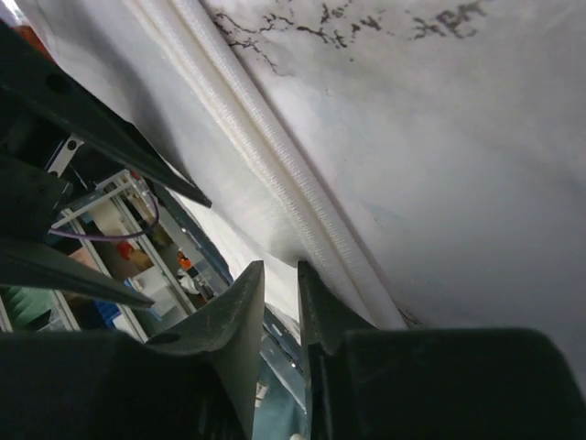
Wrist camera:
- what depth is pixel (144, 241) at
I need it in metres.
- approximately 2.518 m
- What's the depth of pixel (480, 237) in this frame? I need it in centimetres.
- approximately 6.4 cm
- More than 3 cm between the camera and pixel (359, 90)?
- yes
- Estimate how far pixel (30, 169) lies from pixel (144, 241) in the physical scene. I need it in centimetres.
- approximately 252.2 cm
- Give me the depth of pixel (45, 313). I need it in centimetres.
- approximately 239.4 cm
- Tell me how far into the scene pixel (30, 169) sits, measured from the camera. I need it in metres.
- approximately 0.180 m
